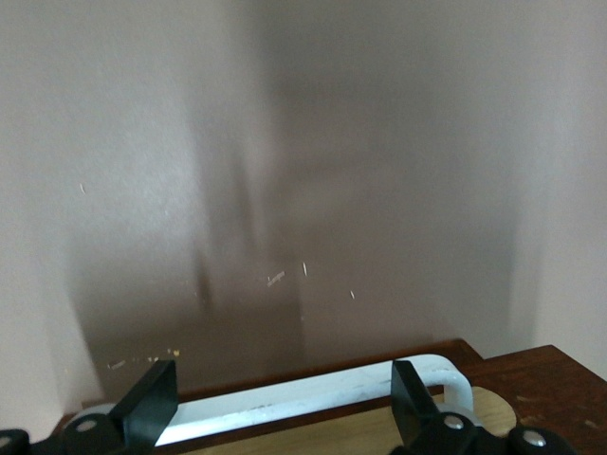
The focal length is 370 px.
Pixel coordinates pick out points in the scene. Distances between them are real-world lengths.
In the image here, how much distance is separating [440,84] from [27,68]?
0.275 meters

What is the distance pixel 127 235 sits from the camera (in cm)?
26.2

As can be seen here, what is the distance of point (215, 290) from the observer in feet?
0.934

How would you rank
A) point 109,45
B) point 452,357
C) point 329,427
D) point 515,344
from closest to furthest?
point 329,427 < point 109,45 < point 452,357 < point 515,344

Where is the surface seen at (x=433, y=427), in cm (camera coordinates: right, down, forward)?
(3.6, 5.5, 10.2)

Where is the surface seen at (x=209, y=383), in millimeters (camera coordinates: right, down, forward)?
(-81, 127, 305)

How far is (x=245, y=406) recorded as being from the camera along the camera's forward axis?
148mm

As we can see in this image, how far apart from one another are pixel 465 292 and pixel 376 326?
8.5 cm

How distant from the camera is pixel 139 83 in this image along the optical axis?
0.779 feet

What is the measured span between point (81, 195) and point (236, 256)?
0.114m

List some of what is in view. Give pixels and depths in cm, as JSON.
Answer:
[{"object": "white handle", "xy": [313, 396], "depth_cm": 15.1}]

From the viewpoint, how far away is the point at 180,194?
0.261m

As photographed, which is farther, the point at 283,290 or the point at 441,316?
the point at 441,316

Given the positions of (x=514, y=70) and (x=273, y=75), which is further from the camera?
(x=514, y=70)

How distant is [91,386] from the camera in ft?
0.946

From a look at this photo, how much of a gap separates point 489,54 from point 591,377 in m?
0.246

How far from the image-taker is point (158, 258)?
271mm

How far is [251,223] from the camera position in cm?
27.5
